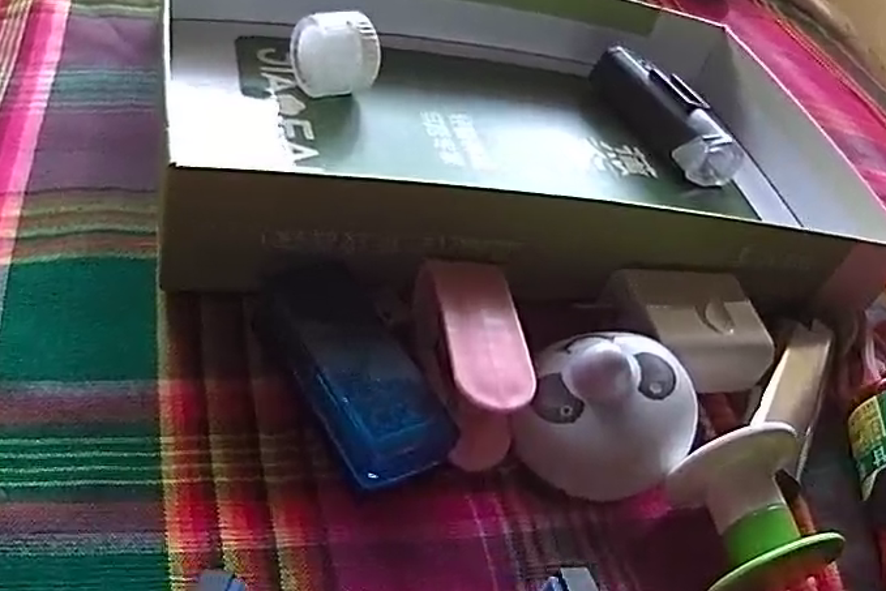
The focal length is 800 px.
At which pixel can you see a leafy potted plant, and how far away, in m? No leafy potted plant visible.
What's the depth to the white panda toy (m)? Around 0.167 meters.
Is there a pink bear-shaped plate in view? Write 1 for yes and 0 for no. 0
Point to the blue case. 360,385
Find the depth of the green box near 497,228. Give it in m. Around 0.183 meters.
